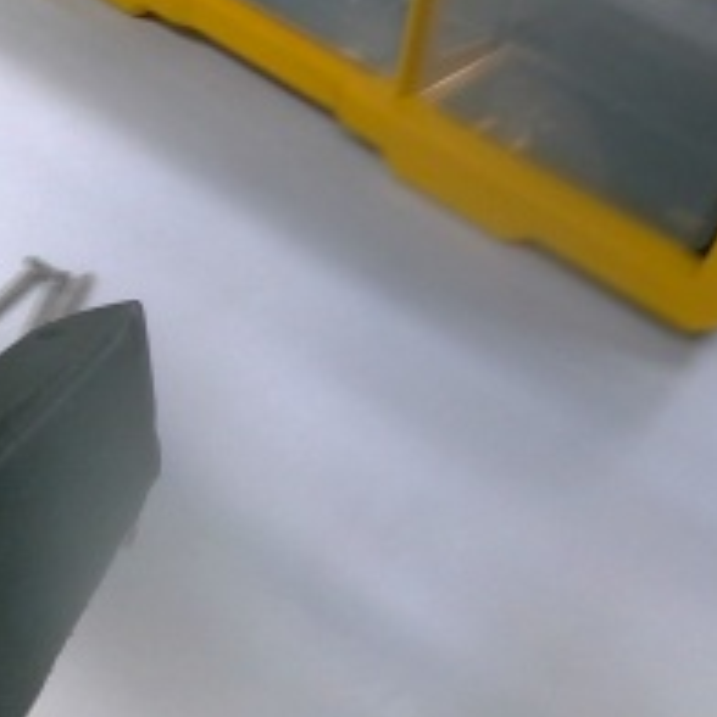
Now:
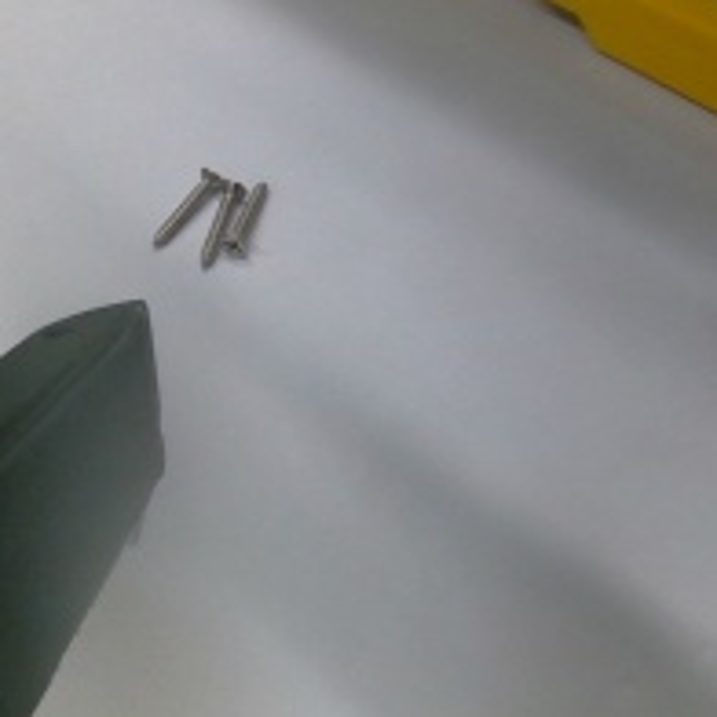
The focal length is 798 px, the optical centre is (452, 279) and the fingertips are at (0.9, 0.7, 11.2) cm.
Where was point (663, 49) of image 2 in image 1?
[449, 179]
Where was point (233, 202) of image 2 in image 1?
[55, 288]
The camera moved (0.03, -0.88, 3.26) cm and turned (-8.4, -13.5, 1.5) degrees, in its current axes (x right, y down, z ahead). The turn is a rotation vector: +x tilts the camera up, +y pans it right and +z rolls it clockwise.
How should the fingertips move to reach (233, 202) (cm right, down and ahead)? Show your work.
In image 1: (55, 288)
Lens distortion: small
Without the rotation = (55, 288) rotated by (8.4, 13.5, -1.5) degrees = (265, 181)
Shift in x = 265 - 233 = 32 px
Pixels from centre = 265 - 452 = -187 px
Depth = (focal length * move right - pixels from centre * move ahead) / shift = (798 * 0.03 - (-187) * 3.26) / 32 = (23.94 - (-609.62)) / 32 = 633.56 / 32 = 19.8 cm
Right of the camera = (x - centre x) * depth / focal length = (233 - 452) * 19.8 / 798 = -5.4 cm
Down from the camera = (y - centre y) * depth / focal length = (202 - 279) * 19.8 / 798 = -1.9 cm
From the fingertips = (right, down, depth) - fingertips = (-5.4, -1.9, 19.8) - (0.9, 0.7, 11.2) = (-6.3, -2.6, 8.6) cm
Would closing now pinch that exact spot? no
